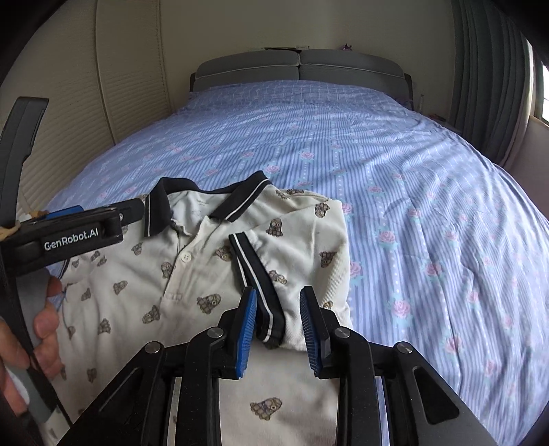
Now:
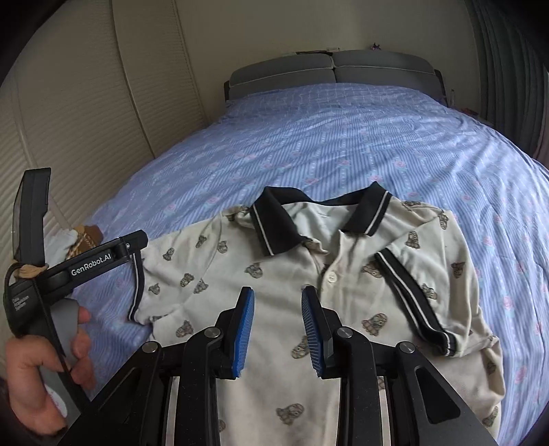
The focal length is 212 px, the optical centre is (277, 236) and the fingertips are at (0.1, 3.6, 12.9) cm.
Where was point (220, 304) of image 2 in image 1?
[111, 276]
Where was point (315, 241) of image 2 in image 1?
[179, 224]
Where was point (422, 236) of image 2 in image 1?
[287, 224]
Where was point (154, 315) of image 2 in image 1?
[68, 282]
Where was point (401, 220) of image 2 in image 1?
[271, 207]
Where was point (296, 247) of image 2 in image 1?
[166, 230]
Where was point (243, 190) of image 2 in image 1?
[153, 181]
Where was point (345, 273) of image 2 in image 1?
[198, 255]
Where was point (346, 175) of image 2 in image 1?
[244, 166]
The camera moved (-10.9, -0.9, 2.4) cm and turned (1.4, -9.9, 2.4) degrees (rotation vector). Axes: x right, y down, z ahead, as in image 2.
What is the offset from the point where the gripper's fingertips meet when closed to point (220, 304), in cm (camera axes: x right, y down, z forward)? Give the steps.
Same point in image 1: (111, 276)
Lens distortion: too large to triangulate
Estimated depth ≈ 20.4 cm
Right of the camera ≈ -5.8 cm
Down from the camera ≈ 7.0 cm
Offset = (right, down, depth) − fingertips = (-5.8, 7.0, 20.4) − (0.1, 3.6, 12.9) = (-5.9, 3.4, 7.5) cm
Between the fingers? no
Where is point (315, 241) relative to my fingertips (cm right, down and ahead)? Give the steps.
Same point in image 1: (179, 224)
Lens distortion: too large to triangulate
Estimated depth ≈ 21.0 cm
Right of the camera = (x − centre x) × depth ÷ focal length = (315 − 277) × 21.0 ÷ 212 = 3.8 cm
Down from the camera = (y − centre y) × depth ÷ focal length = (241 − 236) × 21.0 ÷ 212 = 0.5 cm
Offset = (right, down, depth) − fingertips = (3.8, 0.5, 21.0) − (0.1, 3.6, 12.9) = (3.7, -3.1, 8.1) cm
Between the fingers? no
